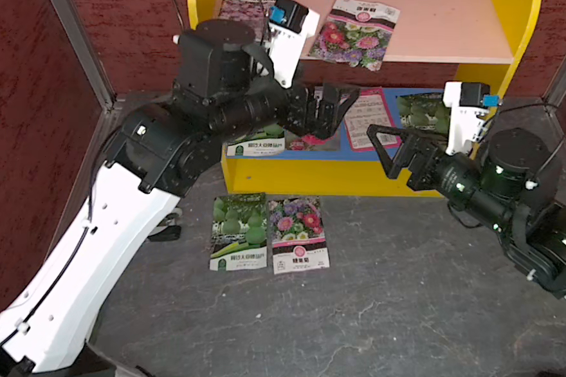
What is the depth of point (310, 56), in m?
0.725
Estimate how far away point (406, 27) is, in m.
0.773
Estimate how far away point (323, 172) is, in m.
0.939
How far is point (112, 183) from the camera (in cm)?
41.9
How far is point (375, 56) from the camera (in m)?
0.721
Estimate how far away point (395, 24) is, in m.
0.778
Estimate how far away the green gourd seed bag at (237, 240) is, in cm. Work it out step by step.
Physical span ≈ 12.7 cm
Endpoints: (237, 211), (237, 269)
Apparent span = 269 − 211 = 58 px
Focal length ≈ 470 px
Distance from the camera = focal length × physical span ÷ apparent span = 470 × 12.7 ÷ 58 = 102.9 cm
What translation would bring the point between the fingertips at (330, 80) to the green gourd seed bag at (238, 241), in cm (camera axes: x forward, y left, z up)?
34.9, 17.4, -28.8
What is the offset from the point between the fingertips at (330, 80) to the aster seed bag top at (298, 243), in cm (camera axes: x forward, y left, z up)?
33.9, 5.0, -29.0
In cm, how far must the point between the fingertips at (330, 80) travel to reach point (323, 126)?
10.2
